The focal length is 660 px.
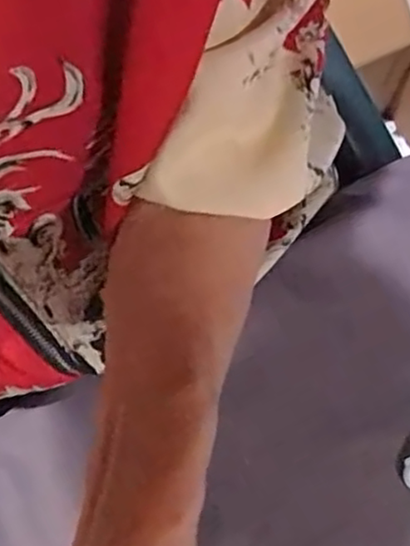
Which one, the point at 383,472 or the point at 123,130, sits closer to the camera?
the point at 123,130

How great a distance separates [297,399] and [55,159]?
0.200 m

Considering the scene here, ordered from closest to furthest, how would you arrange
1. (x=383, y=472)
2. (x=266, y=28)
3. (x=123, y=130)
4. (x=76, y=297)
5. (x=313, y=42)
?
(x=266, y=28) < (x=123, y=130) < (x=313, y=42) < (x=76, y=297) < (x=383, y=472)

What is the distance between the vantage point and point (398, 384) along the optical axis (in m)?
0.376

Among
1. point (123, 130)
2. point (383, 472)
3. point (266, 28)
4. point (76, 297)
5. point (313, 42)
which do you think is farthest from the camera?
point (383, 472)

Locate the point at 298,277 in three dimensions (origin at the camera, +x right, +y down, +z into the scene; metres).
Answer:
(0.057, 0.003, 0.397)

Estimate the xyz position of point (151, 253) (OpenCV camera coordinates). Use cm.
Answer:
(-2.1, -0.7, 26.3)

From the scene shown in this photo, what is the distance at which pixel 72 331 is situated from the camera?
329 mm

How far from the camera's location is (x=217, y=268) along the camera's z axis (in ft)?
0.853

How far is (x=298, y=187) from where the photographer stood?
0.885 feet

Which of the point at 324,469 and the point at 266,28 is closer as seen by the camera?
the point at 266,28

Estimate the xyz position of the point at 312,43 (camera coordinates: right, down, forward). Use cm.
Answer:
(4.4, -9.3, 27.6)

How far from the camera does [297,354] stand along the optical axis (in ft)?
1.280

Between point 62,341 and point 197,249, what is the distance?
110mm

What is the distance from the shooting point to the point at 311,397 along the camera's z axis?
1.263ft

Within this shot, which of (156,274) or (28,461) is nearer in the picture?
(156,274)

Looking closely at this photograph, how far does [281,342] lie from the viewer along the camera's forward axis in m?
0.394

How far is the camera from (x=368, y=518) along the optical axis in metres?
0.361

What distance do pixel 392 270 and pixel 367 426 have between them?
0.095 m

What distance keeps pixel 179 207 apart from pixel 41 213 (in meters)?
0.085

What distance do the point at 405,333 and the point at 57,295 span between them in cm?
20.0

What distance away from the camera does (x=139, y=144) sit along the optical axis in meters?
0.249

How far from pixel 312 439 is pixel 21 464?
170mm
